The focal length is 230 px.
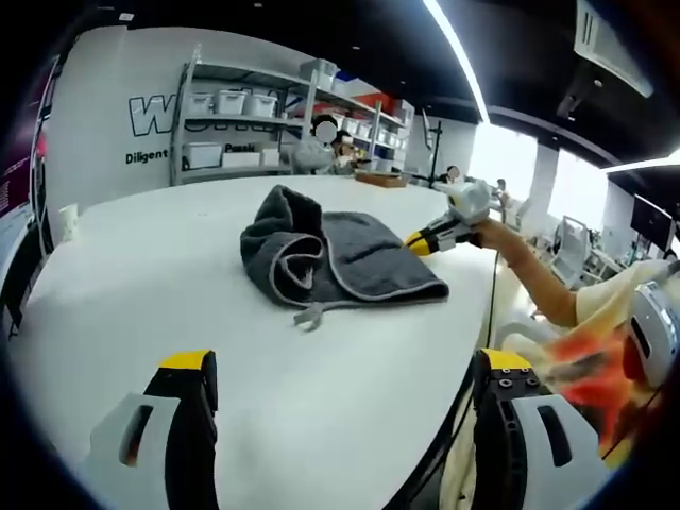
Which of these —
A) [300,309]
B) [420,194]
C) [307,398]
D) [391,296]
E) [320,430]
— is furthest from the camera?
[420,194]

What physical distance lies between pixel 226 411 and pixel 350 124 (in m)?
3.58

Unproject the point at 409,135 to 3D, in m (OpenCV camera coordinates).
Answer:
(1.532, -2.816, 4.627)

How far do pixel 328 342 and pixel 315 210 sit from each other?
228 mm

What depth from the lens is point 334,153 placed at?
179.2cm

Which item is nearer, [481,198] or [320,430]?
[320,430]

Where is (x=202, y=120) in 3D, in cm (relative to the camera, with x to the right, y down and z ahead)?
(-147.2, -139.4, 168.2)

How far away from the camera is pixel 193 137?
1.89 metres

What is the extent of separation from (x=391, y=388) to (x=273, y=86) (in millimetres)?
3218

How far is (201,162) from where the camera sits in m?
1.83

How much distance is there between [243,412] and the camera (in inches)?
4.89

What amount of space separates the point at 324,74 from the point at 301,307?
10.320ft

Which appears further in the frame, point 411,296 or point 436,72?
point 436,72

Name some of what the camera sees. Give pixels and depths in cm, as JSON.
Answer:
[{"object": "white table", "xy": [159, 276], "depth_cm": 24.1}, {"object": "grey towel", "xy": [340, 255], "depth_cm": 35.1}]

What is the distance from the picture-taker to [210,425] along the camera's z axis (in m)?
0.05

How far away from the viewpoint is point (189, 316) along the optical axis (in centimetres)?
19.7

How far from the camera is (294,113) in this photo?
267.5 cm

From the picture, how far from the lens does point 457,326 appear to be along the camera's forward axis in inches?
9.79
